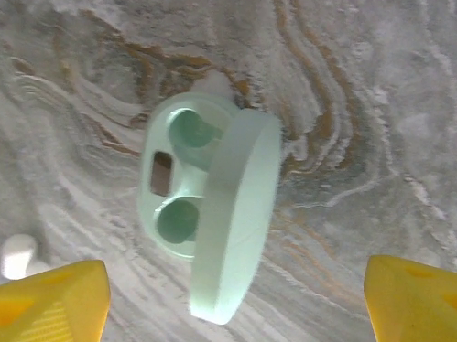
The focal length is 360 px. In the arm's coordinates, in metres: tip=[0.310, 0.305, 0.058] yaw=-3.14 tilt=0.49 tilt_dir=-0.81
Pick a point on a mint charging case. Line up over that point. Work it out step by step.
Mint charging case: pixel (184, 195)
Spot straight below the gripper: (236, 275)
Offset right in the picture ≈ -0.028 m
Offset up in the picture ≈ 0.014 m
Picture right, in the arm's axes = (cos(yaw), sin(yaw)) = (cos(-3.14), sin(-3.14)) = (-1.000, -0.002)
Picture up, in the arm's axes = (-sin(yaw), cos(yaw)) = (0.002, -1.000)
Move = offset right · picture right + offset up · picture up = -0.028 · (-1.000, -0.002) + 0.014 · (0.002, -1.000) = (0.028, -0.014) m
Goal = tip + move = (0.310, 0.305) + (0.028, -0.014) = (0.338, 0.291) m
Distance to move = √(0.028² + (-0.014)²) = 0.031 m
Lined up to begin with (within 0.02 m)? 0.031 ≥ 0.02, so no
